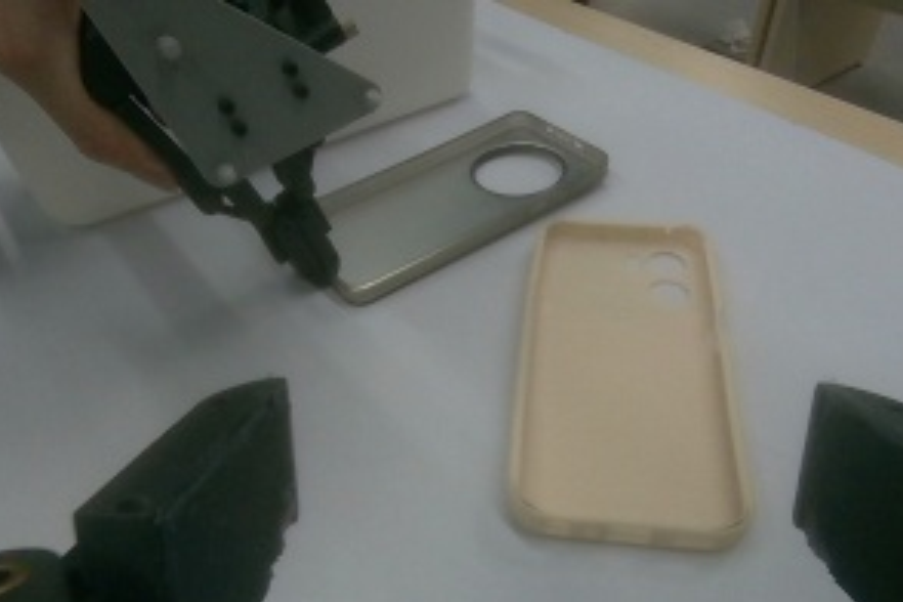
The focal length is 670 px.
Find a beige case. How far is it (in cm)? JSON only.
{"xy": [625, 382], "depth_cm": 26.5}
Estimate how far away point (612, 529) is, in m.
0.217
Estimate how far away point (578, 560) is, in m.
0.215
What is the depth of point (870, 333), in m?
0.280
